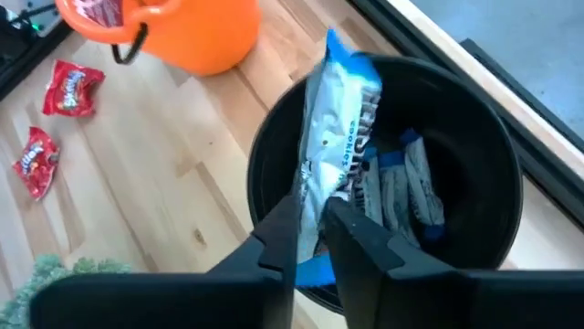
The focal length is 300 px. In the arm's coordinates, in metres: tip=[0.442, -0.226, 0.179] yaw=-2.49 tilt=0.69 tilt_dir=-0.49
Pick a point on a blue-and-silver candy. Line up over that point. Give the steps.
Blue-and-silver candy: pixel (338, 155)
Where the gripper would land: (319, 213)
Error right in the picture ≈ 0.009 m
Error up in the picture ≈ 0.020 m
Picture right, in the arm's axes = (cos(yaw), sin(yaw)) = (cos(-2.49), sin(-2.49)) = (-0.795, -0.606)
Picture up, in the arm's axes = (-sin(yaw), cos(yaw)) = (0.606, -0.795)
Move = error right × picture right + error up × picture up = 0.009 × (-0.795, -0.606) + 0.020 × (0.606, -0.795) = (0.005, -0.021) m
New position = tip + move = (0.442, -0.226) + (0.005, -0.021) = (0.447, -0.247) m
Length of the move = √(0.005² + (-0.021)²) = 0.022 m
Lined up already (within 0.02 m)? 0.022 ≥ 0.02, so no
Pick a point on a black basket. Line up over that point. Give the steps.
Black basket: pixel (484, 138)
Where the gripper would land: (319, 213)
Error right in the picture ≈ 0.078 m
Error up in the picture ≈ 0.045 m
Picture right, in the arm's axes = (cos(yaw), sin(yaw)) = (cos(-2.49), sin(-2.49)) = (-0.795, -0.606)
Picture up, in the arm's axes = (-sin(yaw), cos(yaw)) = (0.606, -0.795)
Move = error right × picture right + error up × picture up = 0.078 × (-0.795, -0.606) + 0.045 × (0.606, -0.795) = (-0.035, -0.083) m
New position = tip + move = (0.442, -0.226) + (-0.035, -0.083) = (0.407, -0.309) m
Length of the move = √((-0.035)² + (-0.083)²) = 0.090 m
Lined up already (within 0.02 m)? 0.090 ≥ 0.02, so no
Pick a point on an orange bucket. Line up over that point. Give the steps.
Orange bucket: pixel (183, 32)
Where the gripper would land: (319, 213)
Error right in the picture ≈ -0.120 m
Error up in the picture ≈ 0.151 m
Picture right, in the arm's axes = (cos(yaw), sin(yaw)) = (cos(-2.49), sin(-2.49)) = (-0.795, -0.606)
Picture up, in the arm's axes = (-sin(yaw), cos(yaw)) = (0.606, -0.795)
Move = error right × picture right + error up × picture up = -0.120 × (-0.795, -0.606) + 0.151 × (0.606, -0.795) = (0.187, -0.047) m
New position = tip + move = (0.442, -0.226) + (0.187, -0.047) = (0.629, -0.273) m
Length of the move = √(0.187² + (-0.047)²) = 0.193 m
Lined up already (within 0.02 m)? 0.193 ≥ 0.02, so no
